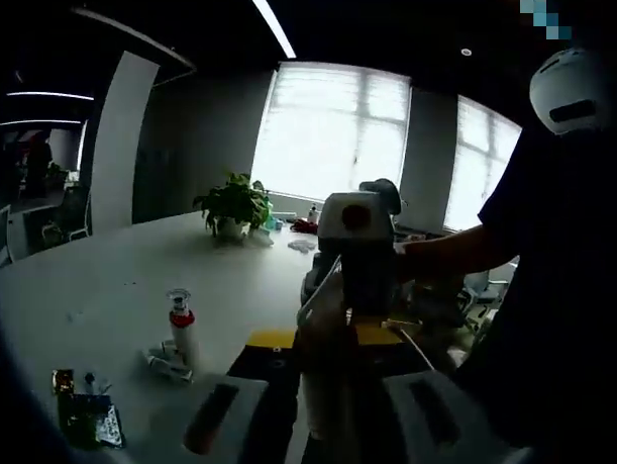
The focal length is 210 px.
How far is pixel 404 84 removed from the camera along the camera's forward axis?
1.986m

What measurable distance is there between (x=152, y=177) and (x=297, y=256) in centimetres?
325.0

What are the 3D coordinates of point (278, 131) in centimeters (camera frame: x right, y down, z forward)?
(-38.3, -124.0, 242.8)

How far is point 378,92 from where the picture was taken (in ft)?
6.851

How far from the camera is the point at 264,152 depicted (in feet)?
8.229

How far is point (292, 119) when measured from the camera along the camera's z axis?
7.768 ft

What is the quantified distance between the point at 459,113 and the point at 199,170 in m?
3.596

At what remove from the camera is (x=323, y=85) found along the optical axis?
2205mm

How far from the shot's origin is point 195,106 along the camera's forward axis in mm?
2505

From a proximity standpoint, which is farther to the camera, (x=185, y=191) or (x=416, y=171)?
(x=185, y=191)

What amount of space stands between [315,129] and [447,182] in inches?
67.03

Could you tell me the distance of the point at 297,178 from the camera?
2.479 metres

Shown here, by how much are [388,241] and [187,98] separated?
374.7cm

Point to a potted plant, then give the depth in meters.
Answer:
[232,204], 0.968 meters

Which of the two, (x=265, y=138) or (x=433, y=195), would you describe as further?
(x=265, y=138)

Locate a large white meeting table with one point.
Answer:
(98, 279)

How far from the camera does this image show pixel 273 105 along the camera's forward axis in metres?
2.378

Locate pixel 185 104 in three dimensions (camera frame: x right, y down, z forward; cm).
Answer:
(-198.5, -201.2, 252.9)

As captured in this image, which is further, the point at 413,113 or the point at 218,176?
the point at 218,176
